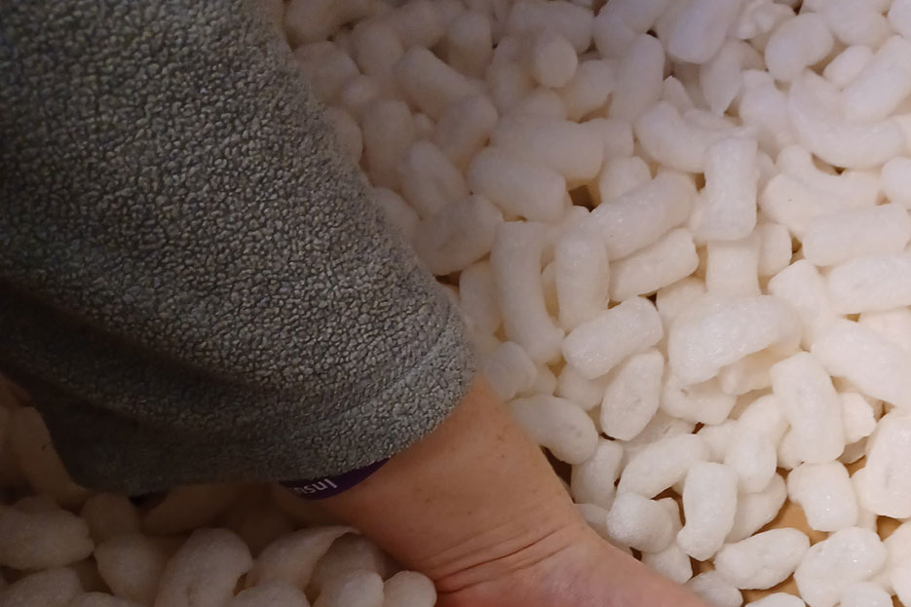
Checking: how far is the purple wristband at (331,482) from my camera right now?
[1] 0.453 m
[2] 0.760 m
1
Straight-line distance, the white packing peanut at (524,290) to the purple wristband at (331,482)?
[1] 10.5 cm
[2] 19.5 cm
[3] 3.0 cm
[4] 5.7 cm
1
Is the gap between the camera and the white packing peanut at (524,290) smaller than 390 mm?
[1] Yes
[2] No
2
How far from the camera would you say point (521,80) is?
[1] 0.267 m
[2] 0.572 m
2
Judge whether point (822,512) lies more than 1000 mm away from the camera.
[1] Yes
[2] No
2
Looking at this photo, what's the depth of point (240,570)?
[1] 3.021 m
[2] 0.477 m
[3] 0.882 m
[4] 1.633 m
2
